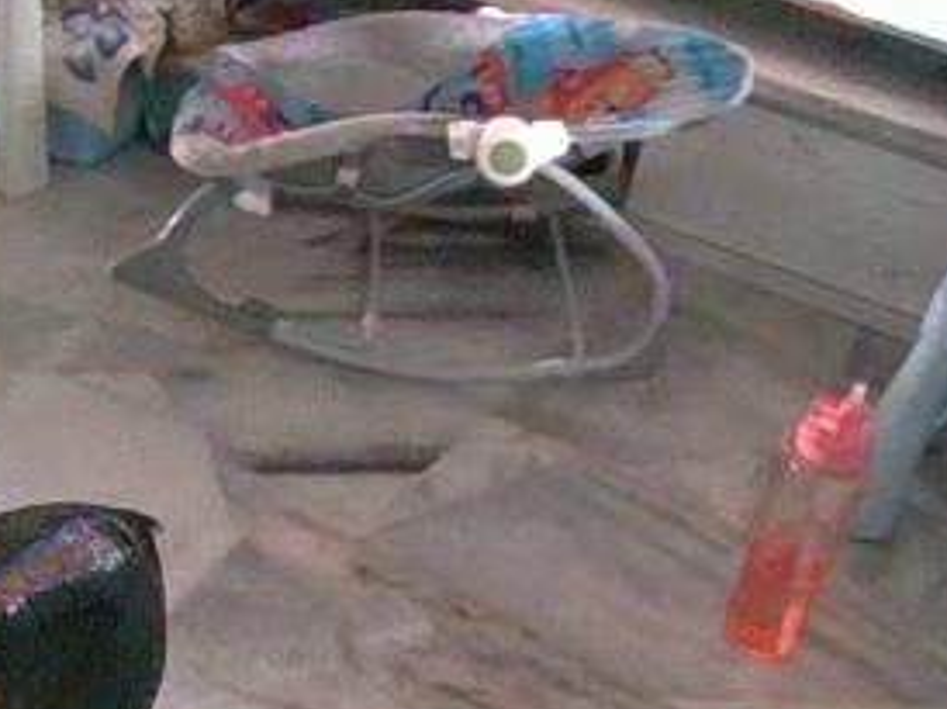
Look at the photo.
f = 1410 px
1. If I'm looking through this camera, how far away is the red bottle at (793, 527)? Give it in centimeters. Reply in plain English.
The red bottle at (793, 527) appears at a camera distance of 124.5 cm.
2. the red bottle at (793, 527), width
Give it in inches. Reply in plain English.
The true width of the red bottle at (793, 527) is 3.0 in.
